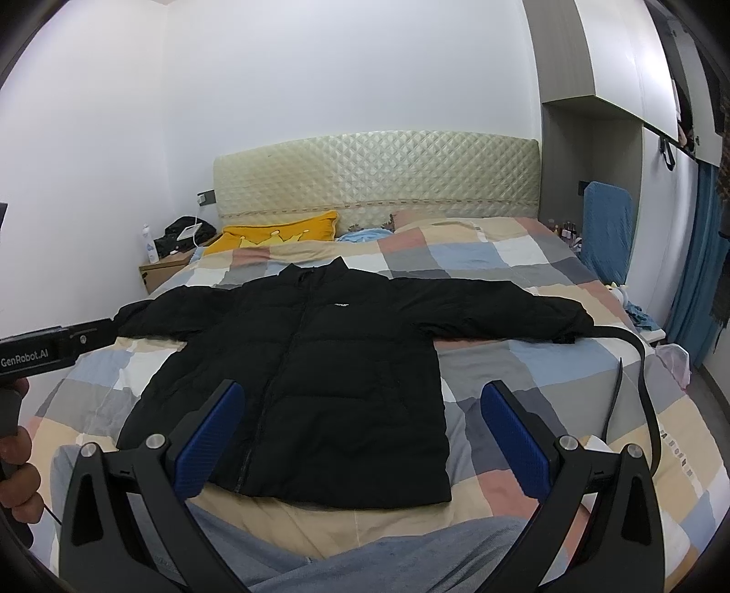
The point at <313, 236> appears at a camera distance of 117 cm.
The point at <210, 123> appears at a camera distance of 123 cm.
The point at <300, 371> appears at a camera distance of 47 cm.
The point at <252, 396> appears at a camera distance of 42 cm.
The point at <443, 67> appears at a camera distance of 102 cm.
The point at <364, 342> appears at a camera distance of 56 cm.
